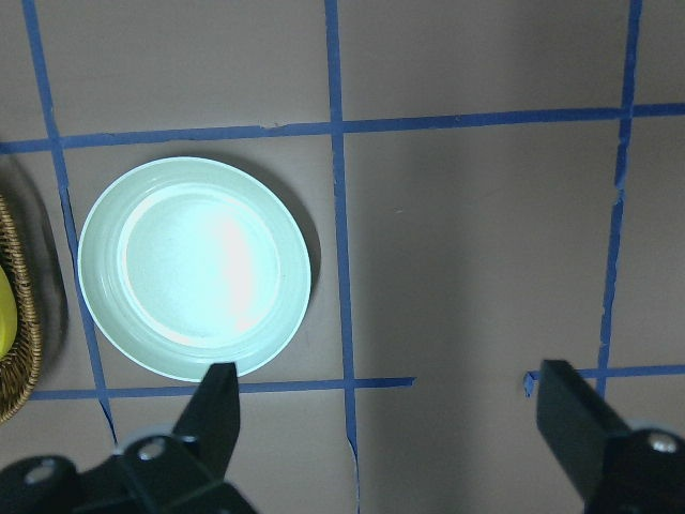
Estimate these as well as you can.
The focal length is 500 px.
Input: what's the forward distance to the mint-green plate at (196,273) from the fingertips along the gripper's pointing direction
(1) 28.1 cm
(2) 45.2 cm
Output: (1) 28.1 cm
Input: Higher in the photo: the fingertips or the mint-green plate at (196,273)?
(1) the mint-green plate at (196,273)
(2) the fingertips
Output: (1) the mint-green plate at (196,273)
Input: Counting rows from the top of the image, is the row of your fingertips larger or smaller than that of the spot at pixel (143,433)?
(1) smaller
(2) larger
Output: (1) smaller
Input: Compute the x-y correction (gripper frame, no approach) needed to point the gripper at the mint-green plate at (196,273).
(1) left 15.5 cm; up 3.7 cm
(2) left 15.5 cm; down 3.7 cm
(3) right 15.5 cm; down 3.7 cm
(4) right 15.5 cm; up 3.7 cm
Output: (2) left 15.5 cm; down 3.7 cm
